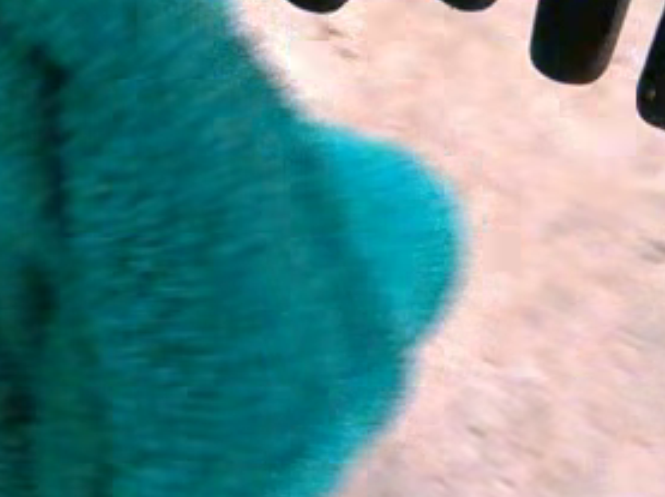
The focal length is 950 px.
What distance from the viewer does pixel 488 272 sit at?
22.26 inches

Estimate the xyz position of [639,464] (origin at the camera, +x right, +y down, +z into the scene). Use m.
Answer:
(0.178, 0.126, 0.548)

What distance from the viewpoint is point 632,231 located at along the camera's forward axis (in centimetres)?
54.1

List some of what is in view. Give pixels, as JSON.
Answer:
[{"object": "green towel", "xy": [147, 253]}]

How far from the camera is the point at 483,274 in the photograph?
566 millimetres

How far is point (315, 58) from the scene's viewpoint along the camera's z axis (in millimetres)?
586

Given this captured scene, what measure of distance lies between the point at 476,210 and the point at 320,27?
14.4cm

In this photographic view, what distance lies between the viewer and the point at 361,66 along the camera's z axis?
0.578 metres

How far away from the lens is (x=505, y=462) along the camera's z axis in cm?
57.0

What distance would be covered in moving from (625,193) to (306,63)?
7.97 inches

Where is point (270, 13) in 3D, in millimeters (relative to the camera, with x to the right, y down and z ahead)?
(-39, -142, 592)

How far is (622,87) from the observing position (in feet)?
1.763

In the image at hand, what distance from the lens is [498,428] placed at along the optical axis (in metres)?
0.571

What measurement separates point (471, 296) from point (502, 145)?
3.52 inches
